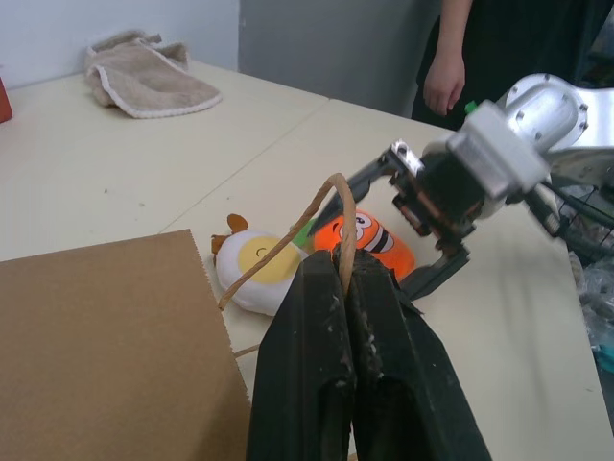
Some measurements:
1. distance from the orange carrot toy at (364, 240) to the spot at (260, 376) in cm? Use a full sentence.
The real-world distance between the orange carrot toy at (364, 240) and the spot at (260, 376) is approximately 29.1 centimeters.
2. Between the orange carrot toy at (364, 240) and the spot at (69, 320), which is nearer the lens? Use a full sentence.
Weighing the spot at (69, 320) against the orange carrot toy at (364, 240) for camera distance, the nearer is the spot at (69, 320).
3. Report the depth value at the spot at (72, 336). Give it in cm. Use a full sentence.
The range from the camera to the spot at (72, 336) is 10.0 centimeters.
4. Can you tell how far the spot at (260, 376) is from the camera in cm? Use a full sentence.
Along the camera's viewing axis, the spot at (260, 376) is 6.2 centimeters out.
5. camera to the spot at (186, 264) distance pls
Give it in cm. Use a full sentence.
The spot at (186, 264) appears at a camera distance of 12.1 centimeters.
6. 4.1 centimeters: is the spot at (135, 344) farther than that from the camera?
Yes
